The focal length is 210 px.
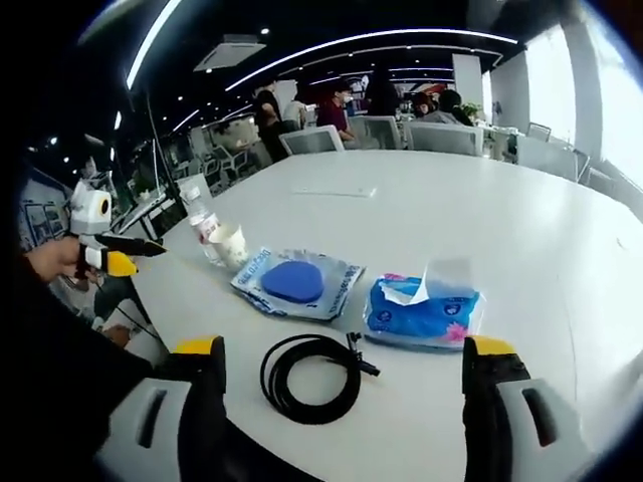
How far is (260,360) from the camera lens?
0.246 m

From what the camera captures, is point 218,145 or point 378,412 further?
point 218,145

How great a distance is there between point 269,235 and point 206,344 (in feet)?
1.473

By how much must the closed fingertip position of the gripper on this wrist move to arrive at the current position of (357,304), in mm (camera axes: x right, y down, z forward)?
(16, 34, 181)

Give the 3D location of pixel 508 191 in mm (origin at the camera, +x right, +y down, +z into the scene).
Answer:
(585, -185, 541)

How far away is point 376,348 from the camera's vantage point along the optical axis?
0.245m

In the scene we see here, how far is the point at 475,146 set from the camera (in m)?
0.876

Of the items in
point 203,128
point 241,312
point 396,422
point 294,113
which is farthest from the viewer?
point 203,128

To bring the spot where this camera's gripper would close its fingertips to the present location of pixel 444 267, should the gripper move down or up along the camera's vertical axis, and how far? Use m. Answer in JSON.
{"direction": "up", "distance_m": 0.030}

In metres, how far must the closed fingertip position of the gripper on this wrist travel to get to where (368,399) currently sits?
0.137

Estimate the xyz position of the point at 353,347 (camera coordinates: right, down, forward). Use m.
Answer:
(0.018, 0.128, 0.242)

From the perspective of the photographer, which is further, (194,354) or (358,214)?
(358,214)

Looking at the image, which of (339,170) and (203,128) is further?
(203,128)

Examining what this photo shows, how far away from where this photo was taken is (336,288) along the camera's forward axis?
0.320 meters

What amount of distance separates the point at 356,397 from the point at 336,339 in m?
0.087

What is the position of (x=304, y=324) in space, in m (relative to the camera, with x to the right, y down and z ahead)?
(-0.049, 0.117, 0.292)

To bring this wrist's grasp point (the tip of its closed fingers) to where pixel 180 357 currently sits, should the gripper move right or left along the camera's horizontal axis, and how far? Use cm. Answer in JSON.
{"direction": "left", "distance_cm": 8.4}

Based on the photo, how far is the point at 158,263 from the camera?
0.501m

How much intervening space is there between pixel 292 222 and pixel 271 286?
0.788ft

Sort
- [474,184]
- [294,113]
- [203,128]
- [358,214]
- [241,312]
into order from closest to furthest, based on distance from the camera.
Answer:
[241,312], [358,214], [474,184], [294,113], [203,128]

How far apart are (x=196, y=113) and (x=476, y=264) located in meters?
5.959

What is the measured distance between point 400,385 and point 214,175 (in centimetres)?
459.5

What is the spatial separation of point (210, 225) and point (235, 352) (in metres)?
0.256

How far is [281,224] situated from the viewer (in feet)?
1.800

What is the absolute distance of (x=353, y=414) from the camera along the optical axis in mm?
180

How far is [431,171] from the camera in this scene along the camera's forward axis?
2.408 feet

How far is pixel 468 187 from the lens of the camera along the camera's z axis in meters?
0.584
